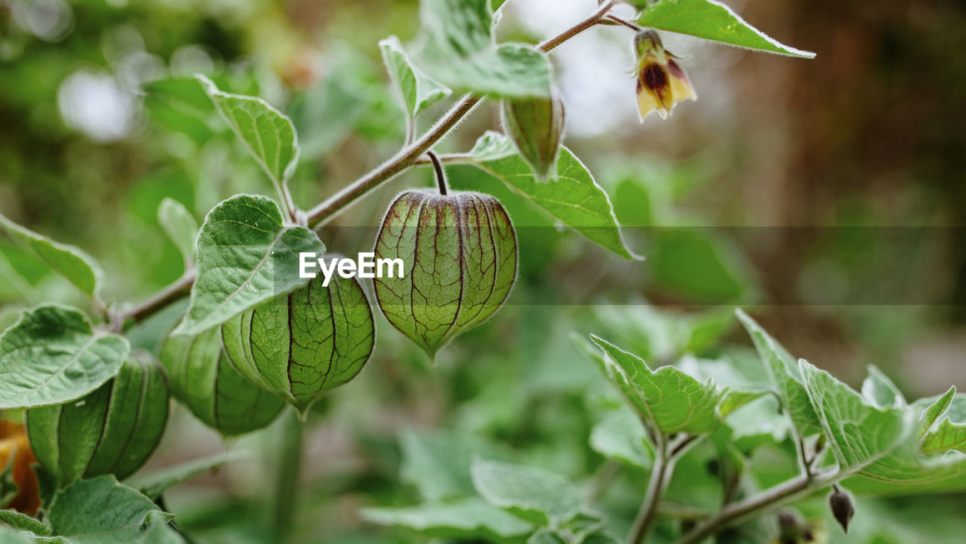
From this vantage point, how far off is the surface at [363, 341]? Answer in mm. Roughly is fine.
213 millimeters
Need depth of the green leaf near [710, 22] from the camera. Answer in mm. Roughly is fine.
192 millimeters
From this vantage point, how far off is the unripe physalis fruit near [444, 262]? Answer in mm. Roughly is fine.
206 millimeters
The hairy plant stem near [357, 186] is how far from the drooping flower near [658, 77]? Answer in mm. Roughly is fine.
76 millimeters
